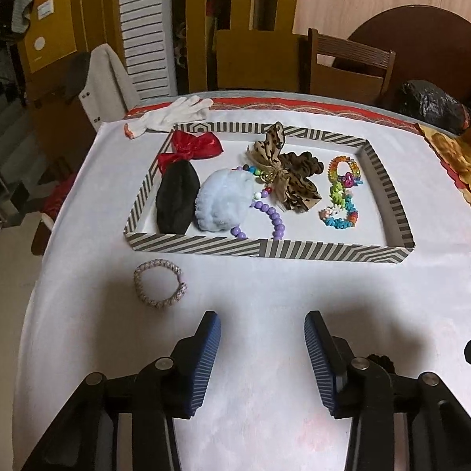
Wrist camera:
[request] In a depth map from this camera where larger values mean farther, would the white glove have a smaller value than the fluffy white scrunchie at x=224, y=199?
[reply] No
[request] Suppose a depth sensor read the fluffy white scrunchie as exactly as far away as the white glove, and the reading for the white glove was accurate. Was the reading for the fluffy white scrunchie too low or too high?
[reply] Too high
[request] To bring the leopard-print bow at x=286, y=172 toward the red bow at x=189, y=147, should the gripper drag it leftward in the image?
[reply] Yes
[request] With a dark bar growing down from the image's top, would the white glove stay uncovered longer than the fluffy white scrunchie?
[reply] No
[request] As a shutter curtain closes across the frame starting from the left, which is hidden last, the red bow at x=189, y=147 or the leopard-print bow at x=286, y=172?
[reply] The leopard-print bow
